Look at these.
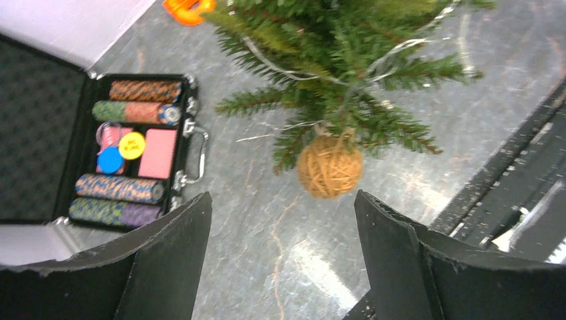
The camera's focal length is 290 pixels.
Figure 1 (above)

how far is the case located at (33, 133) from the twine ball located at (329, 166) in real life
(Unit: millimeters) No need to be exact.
About 548 mm
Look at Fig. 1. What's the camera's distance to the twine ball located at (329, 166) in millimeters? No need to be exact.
About 222 mm
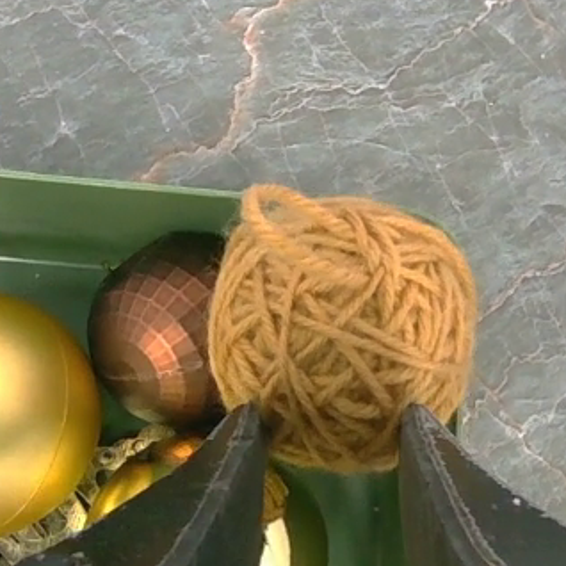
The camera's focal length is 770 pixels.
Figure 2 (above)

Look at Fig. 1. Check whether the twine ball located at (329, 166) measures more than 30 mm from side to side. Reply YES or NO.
YES
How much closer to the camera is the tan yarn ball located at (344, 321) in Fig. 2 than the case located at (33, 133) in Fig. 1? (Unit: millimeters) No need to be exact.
357 mm
